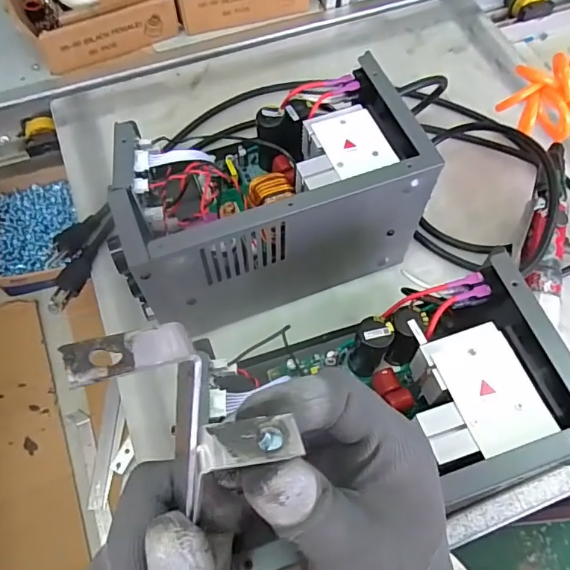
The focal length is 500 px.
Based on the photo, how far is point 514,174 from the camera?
1.867 feet

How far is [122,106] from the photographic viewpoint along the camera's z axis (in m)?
0.631

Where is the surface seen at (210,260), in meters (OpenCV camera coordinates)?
(-0.057, -0.019, 0.385)

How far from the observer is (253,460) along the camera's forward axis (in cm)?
15.7

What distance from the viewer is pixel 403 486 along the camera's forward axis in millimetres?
195

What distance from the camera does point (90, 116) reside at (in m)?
0.621

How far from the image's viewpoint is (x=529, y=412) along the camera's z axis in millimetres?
311

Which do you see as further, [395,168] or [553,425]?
[395,168]

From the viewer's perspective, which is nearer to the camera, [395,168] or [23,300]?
[395,168]

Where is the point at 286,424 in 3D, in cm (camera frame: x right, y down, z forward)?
(0.0, 4.7, 16.8)

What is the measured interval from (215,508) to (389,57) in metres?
0.635

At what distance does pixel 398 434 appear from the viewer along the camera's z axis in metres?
0.200

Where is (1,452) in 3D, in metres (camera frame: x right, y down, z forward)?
(-0.285, 0.168, 0.501)

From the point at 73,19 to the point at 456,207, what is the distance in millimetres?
506

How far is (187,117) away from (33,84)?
19.9 cm

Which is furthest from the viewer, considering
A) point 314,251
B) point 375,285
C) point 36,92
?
point 36,92

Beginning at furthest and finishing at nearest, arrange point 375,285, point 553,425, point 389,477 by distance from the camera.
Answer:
point 375,285 > point 553,425 > point 389,477

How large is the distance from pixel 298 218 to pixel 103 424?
0.313 m

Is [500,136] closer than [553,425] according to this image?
No

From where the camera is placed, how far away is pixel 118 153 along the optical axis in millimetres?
397

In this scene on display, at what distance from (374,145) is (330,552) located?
323mm

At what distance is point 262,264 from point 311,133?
0.384 feet

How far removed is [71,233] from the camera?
52.0 centimetres
